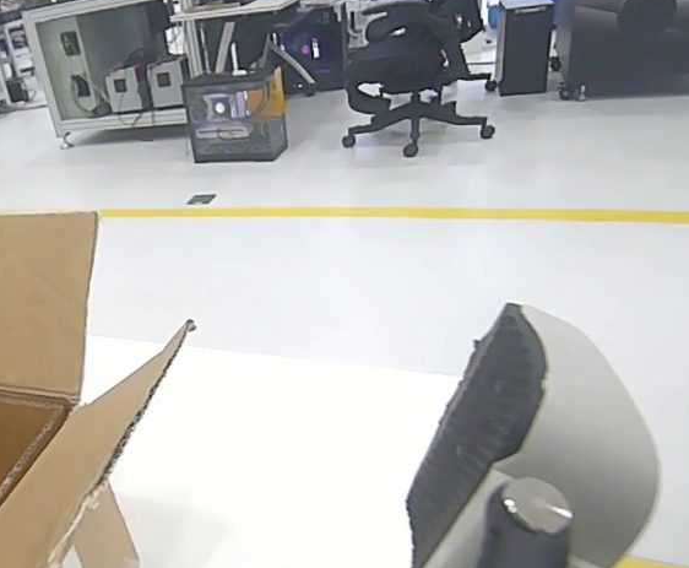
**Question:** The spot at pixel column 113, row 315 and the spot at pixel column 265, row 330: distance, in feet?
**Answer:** 1.8 ft

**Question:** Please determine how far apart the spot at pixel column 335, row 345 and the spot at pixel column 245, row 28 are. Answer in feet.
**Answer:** 7.7 ft

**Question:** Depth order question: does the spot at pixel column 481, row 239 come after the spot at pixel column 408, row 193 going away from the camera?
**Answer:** no

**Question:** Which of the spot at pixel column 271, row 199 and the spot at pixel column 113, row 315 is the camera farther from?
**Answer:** the spot at pixel column 271, row 199

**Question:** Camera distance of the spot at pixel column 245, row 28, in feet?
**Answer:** 10.9 ft

